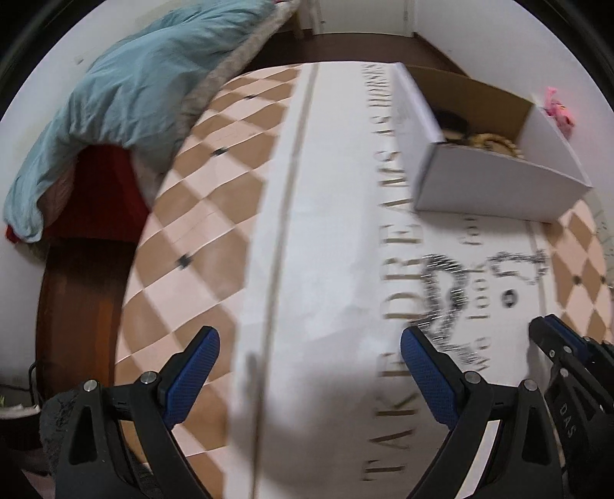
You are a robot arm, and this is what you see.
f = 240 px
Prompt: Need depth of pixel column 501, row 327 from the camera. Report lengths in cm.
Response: 12

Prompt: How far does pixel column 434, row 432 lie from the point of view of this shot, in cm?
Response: 11

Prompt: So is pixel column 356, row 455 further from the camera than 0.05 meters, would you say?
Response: Yes

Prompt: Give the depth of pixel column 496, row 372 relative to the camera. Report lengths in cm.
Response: 11

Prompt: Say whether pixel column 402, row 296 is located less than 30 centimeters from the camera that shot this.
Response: Yes

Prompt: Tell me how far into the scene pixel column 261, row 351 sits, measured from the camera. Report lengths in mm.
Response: 144

